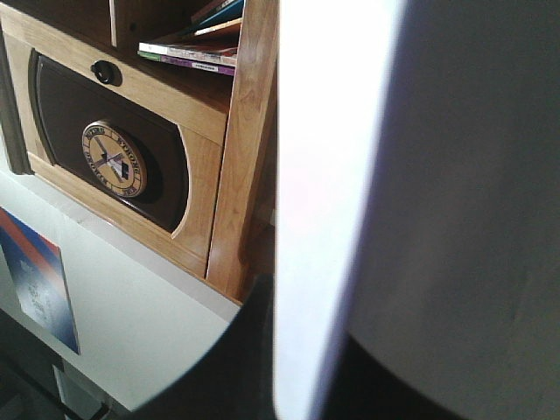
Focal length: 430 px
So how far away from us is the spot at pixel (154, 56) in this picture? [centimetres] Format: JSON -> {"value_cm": 66.1}
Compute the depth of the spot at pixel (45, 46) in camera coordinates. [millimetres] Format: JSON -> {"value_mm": 751}
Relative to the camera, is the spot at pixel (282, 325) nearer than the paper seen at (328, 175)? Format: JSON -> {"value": false}
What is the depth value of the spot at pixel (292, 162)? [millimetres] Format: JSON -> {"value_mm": 67}
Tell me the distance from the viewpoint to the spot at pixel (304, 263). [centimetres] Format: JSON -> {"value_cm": 7.1}
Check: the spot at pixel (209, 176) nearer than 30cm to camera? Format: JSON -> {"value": false}
